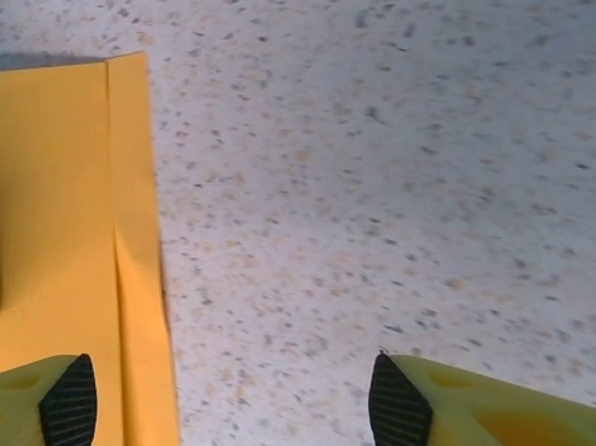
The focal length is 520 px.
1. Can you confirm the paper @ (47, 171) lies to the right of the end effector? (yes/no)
No.
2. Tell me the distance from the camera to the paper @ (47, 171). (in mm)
About 223 mm.
